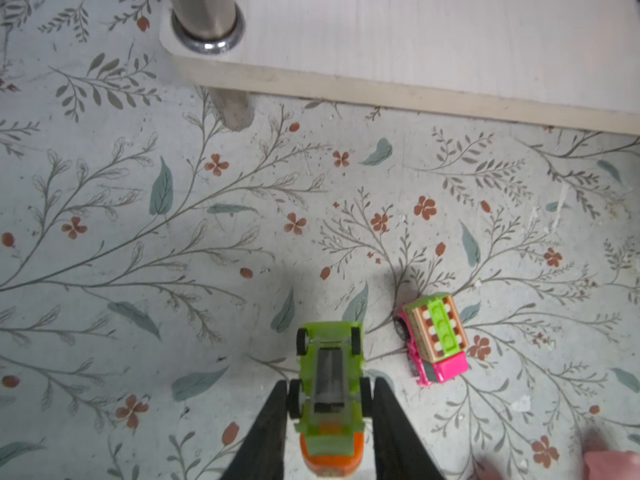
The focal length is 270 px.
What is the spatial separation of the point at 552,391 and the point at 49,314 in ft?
1.039

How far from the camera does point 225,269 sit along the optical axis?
0.169 metres

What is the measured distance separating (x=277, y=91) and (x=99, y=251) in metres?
0.134

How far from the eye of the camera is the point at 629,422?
18.2 cm

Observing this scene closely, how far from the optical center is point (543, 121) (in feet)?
0.489

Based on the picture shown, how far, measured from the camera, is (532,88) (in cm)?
13.8

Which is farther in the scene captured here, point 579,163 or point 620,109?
point 579,163

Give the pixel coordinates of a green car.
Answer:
[329, 361]

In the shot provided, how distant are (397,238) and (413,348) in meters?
0.067

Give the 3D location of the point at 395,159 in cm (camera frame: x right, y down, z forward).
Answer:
(5.5, -5.5, 19.4)

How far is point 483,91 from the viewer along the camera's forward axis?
13.4 cm

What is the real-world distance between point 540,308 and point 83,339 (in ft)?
0.958

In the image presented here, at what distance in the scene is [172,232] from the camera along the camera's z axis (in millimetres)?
169

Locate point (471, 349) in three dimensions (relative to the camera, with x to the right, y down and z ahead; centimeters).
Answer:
(10.2, 6.9, 17.8)

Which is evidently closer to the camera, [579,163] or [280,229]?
[280,229]

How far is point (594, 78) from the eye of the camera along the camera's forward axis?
0.144 meters

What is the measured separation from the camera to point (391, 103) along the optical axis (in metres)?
0.141
